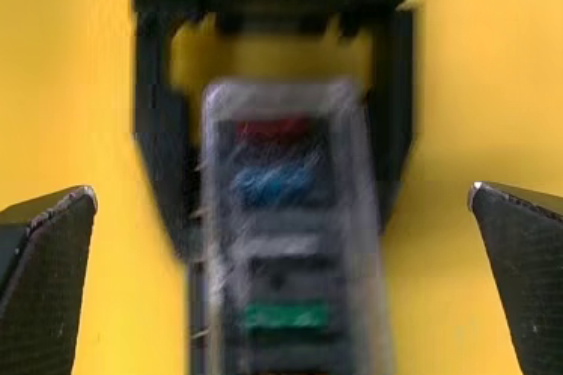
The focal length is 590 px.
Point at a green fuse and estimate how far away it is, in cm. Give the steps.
Pixel: (300, 315)
Endpoints: (244, 317), (327, 314)
Size in the image = √((327 − 244)² + (317 − 314)²) = 83 px
Physical size ≈ 2.0 cm
Distance from the camera = focal length × physical size ÷ size in the image = 590 × 2.0 ÷ 83 = 14.2 cm
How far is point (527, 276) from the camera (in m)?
0.086
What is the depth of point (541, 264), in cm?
8.1
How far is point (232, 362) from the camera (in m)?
0.141
